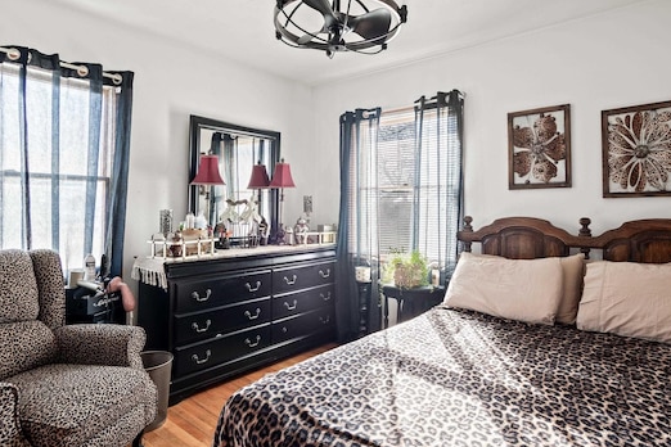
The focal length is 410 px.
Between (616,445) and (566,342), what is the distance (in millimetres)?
923

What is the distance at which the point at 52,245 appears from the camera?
8.85 feet

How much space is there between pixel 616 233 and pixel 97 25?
3.75 meters

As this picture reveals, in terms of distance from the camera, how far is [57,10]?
279 centimetres

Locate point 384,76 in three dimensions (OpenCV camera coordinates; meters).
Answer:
(0.47, -1.37, 3.80)

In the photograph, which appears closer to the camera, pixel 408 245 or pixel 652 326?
pixel 652 326

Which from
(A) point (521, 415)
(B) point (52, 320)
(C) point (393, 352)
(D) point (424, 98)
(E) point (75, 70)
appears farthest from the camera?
(D) point (424, 98)

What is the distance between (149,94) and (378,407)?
2.90 metres

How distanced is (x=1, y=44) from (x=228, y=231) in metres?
1.84

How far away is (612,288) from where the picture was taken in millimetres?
2103

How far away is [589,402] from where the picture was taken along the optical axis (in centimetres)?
135

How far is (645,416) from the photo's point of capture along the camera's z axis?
49.1 inches

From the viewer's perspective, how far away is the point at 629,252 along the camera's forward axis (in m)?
2.45

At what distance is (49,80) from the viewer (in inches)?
107

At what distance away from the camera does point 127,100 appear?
2974 millimetres

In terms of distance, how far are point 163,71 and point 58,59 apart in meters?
0.74

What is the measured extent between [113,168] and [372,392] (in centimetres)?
244

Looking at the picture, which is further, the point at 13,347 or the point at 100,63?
the point at 100,63

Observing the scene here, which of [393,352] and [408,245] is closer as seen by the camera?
[393,352]

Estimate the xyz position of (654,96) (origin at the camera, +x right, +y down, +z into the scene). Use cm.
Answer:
(199, -79, 244)

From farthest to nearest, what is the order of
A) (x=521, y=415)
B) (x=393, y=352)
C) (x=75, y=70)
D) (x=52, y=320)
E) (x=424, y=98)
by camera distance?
(x=424, y=98) → (x=75, y=70) → (x=52, y=320) → (x=393, y=352) → (x=521, y=415)

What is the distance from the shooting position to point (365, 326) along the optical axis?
12.4ft

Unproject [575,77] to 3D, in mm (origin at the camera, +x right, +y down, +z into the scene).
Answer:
(1664, -1010, 2750)
